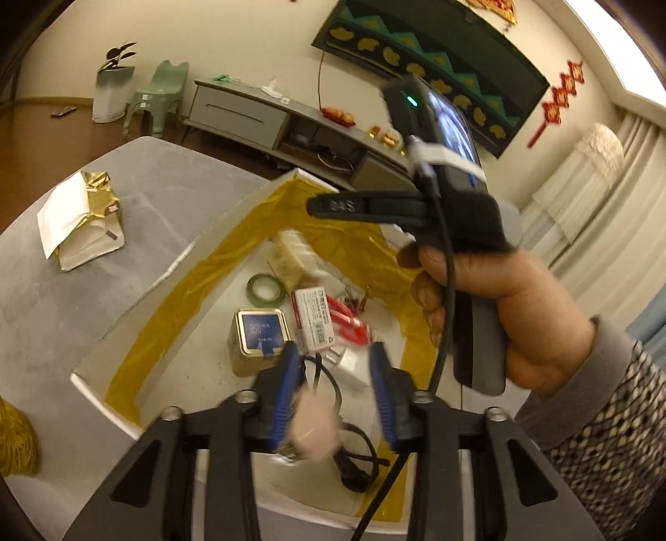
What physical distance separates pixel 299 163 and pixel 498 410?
149.6 cm

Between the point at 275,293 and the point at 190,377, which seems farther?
the point at 275,293

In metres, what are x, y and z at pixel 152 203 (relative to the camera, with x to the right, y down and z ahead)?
(-0.274, -0.120, 0.307)

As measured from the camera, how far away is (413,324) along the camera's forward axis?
326 millimetres

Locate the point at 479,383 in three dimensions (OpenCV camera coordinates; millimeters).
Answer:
(91, 63, 131)

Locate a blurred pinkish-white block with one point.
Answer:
(314, 433)

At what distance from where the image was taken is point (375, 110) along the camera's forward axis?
4.495 ft

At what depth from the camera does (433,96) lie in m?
0.13

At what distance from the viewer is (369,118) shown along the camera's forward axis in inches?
55.67

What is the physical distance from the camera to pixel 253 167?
1.43 meters

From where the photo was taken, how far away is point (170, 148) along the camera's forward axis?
0.42 meters

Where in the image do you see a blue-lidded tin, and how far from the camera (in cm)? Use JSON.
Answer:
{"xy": [260, 333], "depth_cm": 21.0}

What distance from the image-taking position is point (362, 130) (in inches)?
58.09

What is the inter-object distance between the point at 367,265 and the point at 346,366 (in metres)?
0.14

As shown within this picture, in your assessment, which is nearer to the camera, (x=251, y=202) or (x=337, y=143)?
(x=251, y=202)

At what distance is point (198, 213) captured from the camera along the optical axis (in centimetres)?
33.9

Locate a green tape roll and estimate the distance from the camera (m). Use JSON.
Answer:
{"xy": [265, 287], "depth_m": 0.299}

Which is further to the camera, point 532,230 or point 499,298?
point 532,230

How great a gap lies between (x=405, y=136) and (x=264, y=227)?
0.22 m

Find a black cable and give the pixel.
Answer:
[354, 456]

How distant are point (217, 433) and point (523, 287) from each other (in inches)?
5.56
